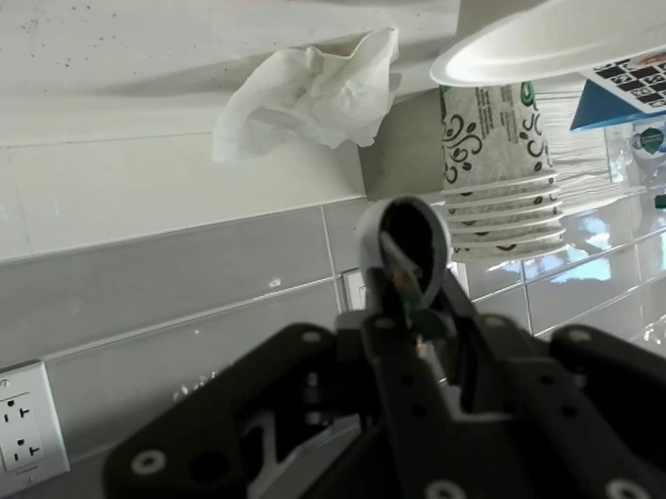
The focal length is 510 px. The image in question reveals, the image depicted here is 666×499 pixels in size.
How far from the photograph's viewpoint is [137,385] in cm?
54.0

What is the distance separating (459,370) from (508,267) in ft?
2.614

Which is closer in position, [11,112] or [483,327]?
[483,327]

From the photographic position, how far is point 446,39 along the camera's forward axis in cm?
37.8

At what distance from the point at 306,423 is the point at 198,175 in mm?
491

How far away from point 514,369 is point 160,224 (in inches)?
19.86

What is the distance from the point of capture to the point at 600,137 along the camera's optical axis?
2.812ft

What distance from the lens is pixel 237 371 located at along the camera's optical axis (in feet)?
0.345

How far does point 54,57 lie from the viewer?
0.271m

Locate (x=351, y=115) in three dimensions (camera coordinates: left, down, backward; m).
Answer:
(-0.013, -0.098, -0.372)

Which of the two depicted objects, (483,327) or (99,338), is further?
(99,338)

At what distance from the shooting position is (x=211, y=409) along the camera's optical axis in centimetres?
9.3

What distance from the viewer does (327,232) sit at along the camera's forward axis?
0.678 metres

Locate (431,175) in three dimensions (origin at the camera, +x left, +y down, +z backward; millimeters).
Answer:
(-118, -89, -614)

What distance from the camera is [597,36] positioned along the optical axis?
10.78 inches

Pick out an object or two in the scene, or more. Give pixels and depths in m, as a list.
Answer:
- wall outlet (14, 430): 0.470 m

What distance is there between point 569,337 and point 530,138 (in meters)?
0.287

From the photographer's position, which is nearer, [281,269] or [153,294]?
[153,294]
